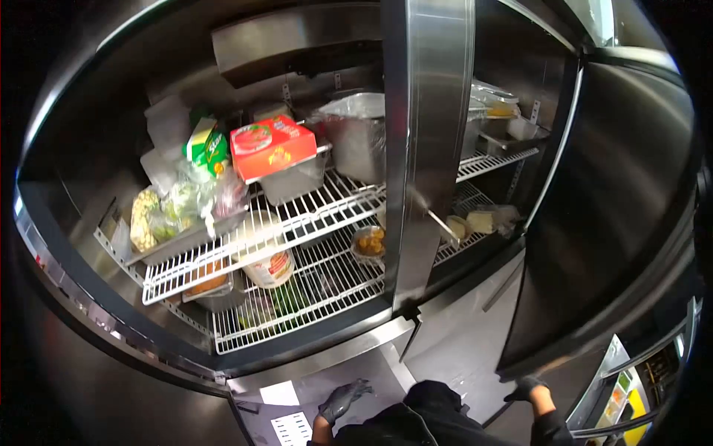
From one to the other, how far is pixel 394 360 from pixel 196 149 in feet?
5.00

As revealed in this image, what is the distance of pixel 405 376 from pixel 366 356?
46.9 centimetres

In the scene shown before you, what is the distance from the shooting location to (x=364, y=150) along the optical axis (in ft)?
1.25

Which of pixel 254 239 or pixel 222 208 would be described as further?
pixel 254 239

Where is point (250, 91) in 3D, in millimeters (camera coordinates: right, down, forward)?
(-386, -458, 617)

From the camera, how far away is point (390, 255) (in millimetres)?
452

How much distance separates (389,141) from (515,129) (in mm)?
535

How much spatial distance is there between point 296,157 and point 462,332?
4.630 feet

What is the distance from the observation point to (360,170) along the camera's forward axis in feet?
1.39

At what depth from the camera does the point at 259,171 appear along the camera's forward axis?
303 mm

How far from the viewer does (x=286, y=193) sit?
1.374 ft

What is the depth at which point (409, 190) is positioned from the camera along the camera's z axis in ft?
1.03

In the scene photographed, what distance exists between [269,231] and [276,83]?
23.08 inches

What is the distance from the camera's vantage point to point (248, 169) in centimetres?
29.7

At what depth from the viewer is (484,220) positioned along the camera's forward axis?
0.70 metres

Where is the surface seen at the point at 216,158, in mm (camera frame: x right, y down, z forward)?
(-315, -144, 406)

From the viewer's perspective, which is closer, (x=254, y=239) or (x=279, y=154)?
(x=279, y=154)

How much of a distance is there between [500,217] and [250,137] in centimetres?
79.1

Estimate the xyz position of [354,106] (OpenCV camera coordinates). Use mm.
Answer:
(-17, -263, 461)

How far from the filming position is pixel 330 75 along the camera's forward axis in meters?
0.69
